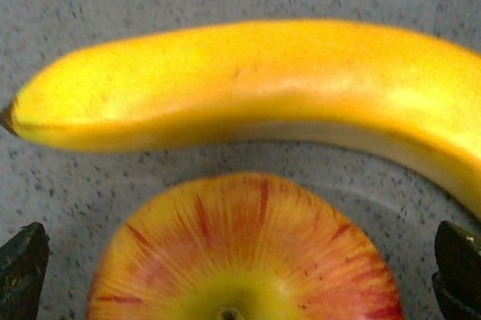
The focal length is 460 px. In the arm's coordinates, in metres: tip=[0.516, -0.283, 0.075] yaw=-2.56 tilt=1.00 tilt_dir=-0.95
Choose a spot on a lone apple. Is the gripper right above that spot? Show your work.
Lone apple: at (243, 306)
Going straight down, the gripper lands at: (231, 230)
Gap right in the image ≈ 0.002 m
Gap up in the image ≈ -0.018 m
Image right, in the arm's axes = (cos(yaw), sin(yaw)) = (cos(-2.56), sin(-2.56)) = (-0.836, -0.549)
Image up, in the arm's axes = (-sin(yaw), cos(yaw)) = (0.549, -0.836)
Move = gap right * image right + gap up * image up = 0.002 * (-0.836, -0.549) + (-0.018) * (0.549, -0.836) = (-0.012, 0.014) m
New position = tip + move = (0.516, -0.283) + (-0.012, 0.014) = (0.504, -0.269) m
Length of the move = sqrt((-0.012)^2 + 0.014^2) = 0.018 m
Lined up (within 0.02 m)? 0.018 < 0.02, so yes
